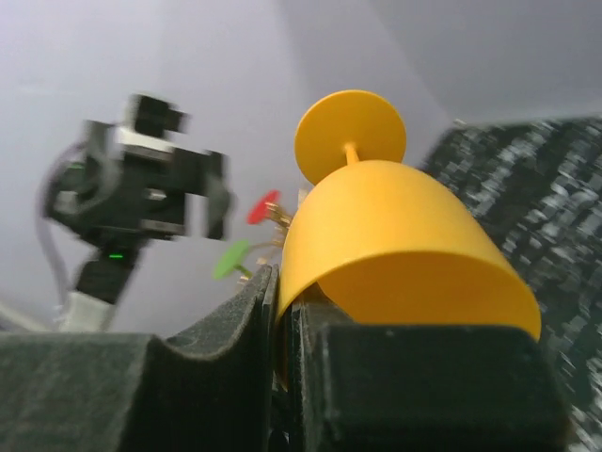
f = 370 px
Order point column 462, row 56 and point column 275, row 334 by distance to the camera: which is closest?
Depth-wise, of point column 462, row 56 and point column 275, row 334, the nearer is point column 275, row 334.
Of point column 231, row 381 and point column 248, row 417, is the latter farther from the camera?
Yes.
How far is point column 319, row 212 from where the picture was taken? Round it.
From the lens, point column 319, row 212 is about 13 cm away.
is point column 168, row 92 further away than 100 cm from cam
No.
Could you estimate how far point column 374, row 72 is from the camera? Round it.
Relative to the camera, point column 374, row 72 sits at a depth of 90 cm.
